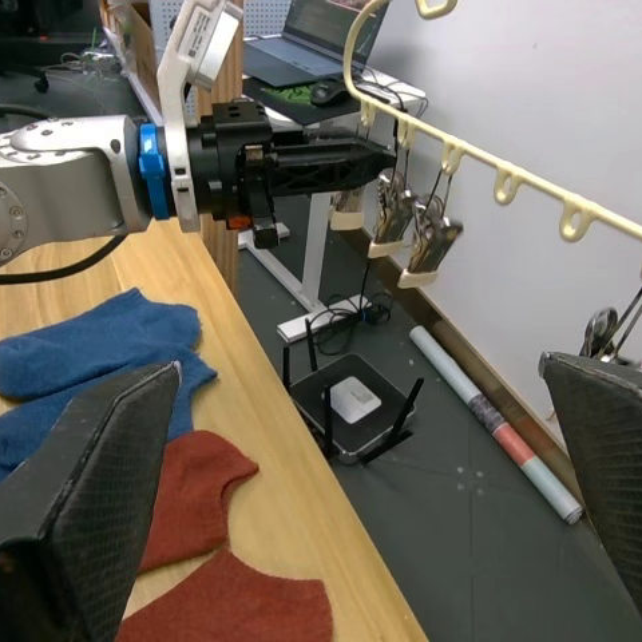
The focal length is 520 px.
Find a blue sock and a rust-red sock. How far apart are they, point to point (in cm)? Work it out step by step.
Blue sock: at (48, 360), depth: about 43.2 cm
Rust-red sock: at (203, 467), depth: about 38.7 cm
Difference in the image plane: about 15.9 cm
Depth difference = 43.2 - 38.7 = 4.5 cm
Total distance = sqrt(difference in the image plane^2 + depth difference^2) = sqrt(15.9^2 + 4.5^2) = 16.5 cm
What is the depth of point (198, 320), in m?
0.51
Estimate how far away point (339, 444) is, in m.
1.08
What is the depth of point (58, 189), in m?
0.27
